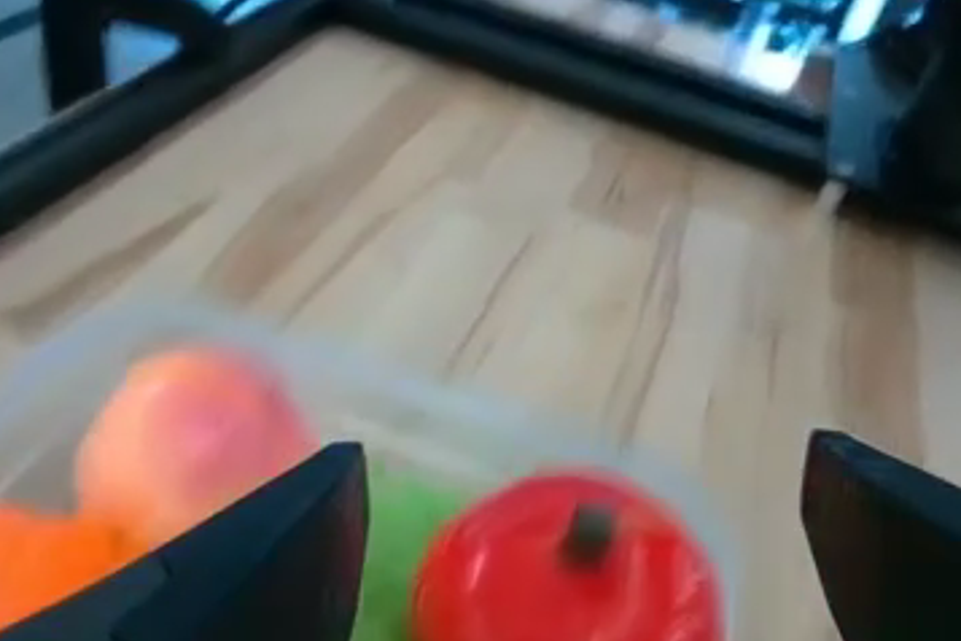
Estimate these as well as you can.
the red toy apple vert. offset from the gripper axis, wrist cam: 0.038 meters down
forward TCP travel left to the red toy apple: 0.022 meters
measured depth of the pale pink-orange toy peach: 0.180 meters
